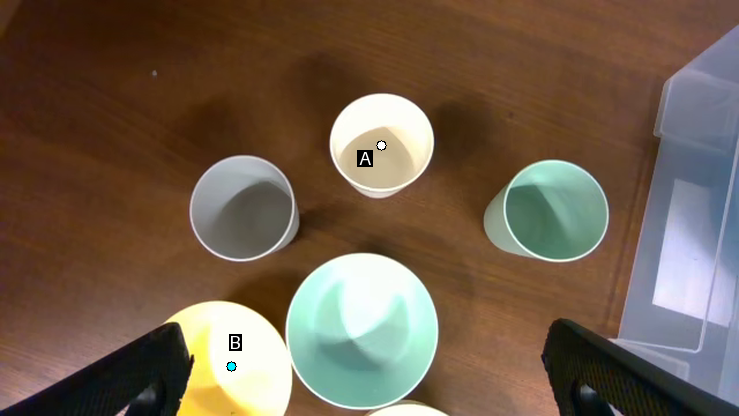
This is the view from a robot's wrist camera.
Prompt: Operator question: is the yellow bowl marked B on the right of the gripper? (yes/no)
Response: No.

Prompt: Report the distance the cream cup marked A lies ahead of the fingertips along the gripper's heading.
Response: 284 mm.

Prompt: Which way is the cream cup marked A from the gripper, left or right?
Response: Right.

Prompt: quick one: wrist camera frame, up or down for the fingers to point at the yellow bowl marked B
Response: Down.

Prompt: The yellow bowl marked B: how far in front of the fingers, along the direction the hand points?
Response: 166 mm.

